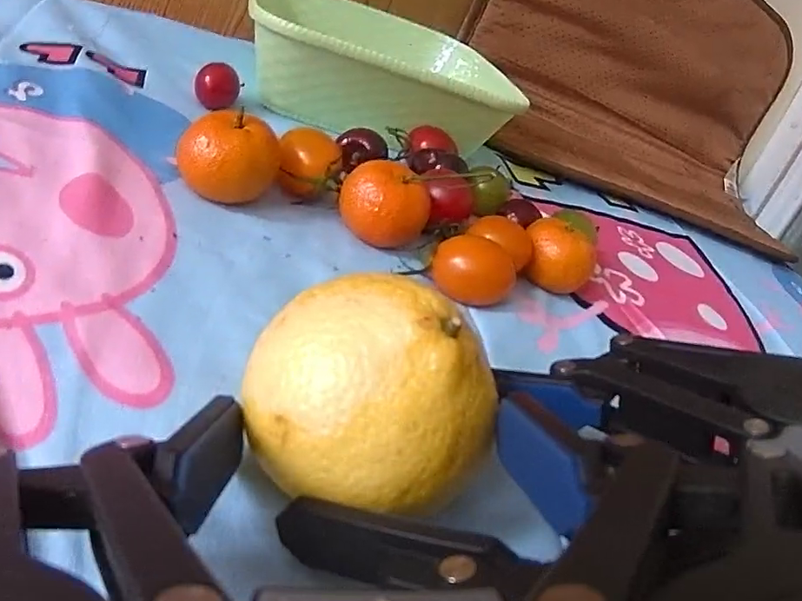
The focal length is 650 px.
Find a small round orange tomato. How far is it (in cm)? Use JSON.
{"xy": [472, 267], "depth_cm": 26.0}
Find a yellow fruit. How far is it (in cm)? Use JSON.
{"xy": [370, 400], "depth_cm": 13.4}
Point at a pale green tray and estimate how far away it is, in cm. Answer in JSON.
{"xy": [336, 63], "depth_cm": 33.5}
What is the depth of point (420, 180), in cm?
27.9
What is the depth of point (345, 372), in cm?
13.6
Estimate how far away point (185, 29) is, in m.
0.42
